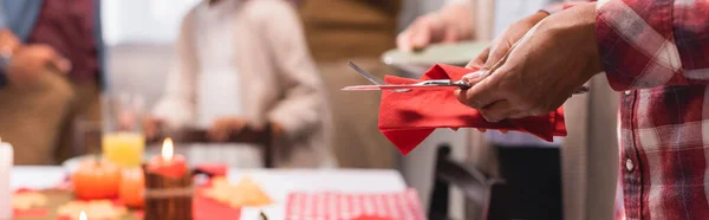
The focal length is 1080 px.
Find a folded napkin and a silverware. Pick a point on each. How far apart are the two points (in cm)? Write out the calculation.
Folded napkin: pixel (446, 111), depth ≈ 95.2 cm
Silverware: pixel (427, 83), depth ≈ 91.8 cm
Difference in the image plane ≈ 3.1 cm
Depth difference = 95.2 − 91.8 = 3.4 cm
Total distance = √(difference in the image plane² + depth difference²) = √(3.1² + 3.4²) = 4.6 cm
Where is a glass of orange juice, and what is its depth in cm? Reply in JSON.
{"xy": [123, 130], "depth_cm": 174.8}
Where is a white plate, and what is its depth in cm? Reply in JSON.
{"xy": [434, 56], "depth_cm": 134.0}
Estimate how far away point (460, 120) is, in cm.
94.4
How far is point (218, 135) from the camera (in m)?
2.230
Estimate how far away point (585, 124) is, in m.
1.317
